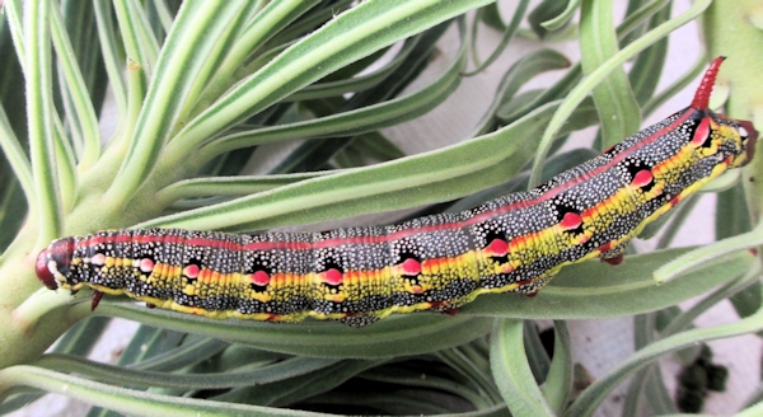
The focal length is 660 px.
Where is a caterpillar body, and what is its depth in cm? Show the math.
Pixel: (417, 246)
Opposite edges: (51, 286), (748, 159)
Size in the image = √((748 - 51)² + (286 - 159)²) = 708 px
Physical size ≈ 7.0 cm
Distance = focal length × physical size / size in the image = 660 × 7.0 / 708 = 6.5 cm
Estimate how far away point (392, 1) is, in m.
0.06
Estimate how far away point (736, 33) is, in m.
0.06
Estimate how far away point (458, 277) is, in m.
0.07
